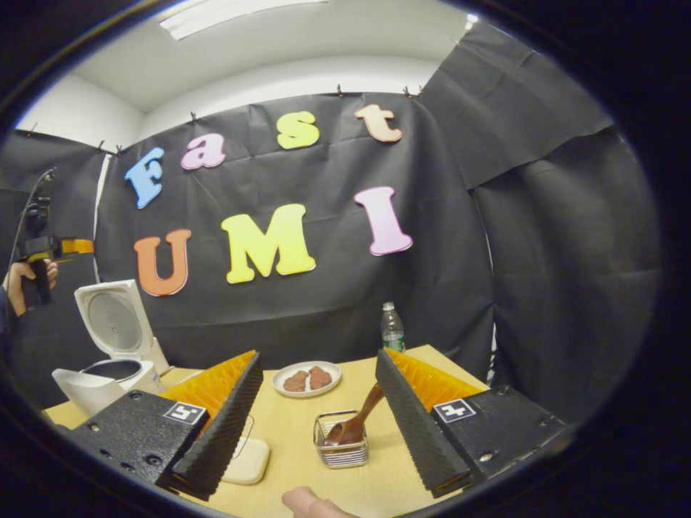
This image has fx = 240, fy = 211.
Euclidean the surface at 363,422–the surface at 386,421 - 15.0 centimeters
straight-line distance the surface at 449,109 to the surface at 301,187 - 85.8 centimeters
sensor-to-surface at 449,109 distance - 80.6 centimeters
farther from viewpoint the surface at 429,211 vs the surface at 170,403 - The surface at 429,211
